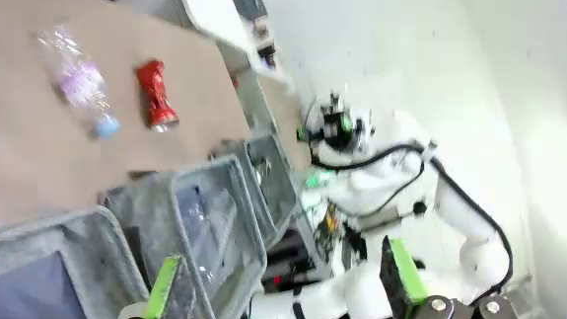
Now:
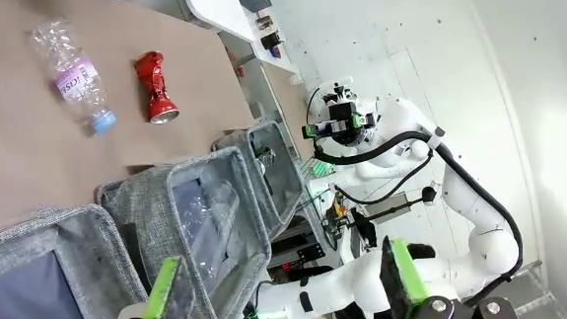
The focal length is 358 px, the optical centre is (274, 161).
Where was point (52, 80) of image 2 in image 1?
[58, 83]
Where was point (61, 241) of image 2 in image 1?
[67, 242]
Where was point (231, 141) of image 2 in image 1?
[228, 150]
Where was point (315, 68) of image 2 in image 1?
[309, 81]
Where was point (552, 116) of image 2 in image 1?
[544, 130]
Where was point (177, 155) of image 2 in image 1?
[176, 163]
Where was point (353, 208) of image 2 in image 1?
[344, 222]
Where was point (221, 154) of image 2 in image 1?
[220, 162]
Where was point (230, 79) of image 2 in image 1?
[227, 89]
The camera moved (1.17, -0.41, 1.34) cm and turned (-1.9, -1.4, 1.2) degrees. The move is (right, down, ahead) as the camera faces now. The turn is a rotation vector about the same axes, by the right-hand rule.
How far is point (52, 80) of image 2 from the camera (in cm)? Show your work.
Match in image 1: (58, 83)
Lens distortion: too large to triangulate
Depth by eye ≈ 39.8 cm
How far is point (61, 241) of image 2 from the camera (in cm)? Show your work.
Match in image 1: (67, 242)
Lens distortion: too large to triangulate
Depth by eye ≈ 32.6 cm
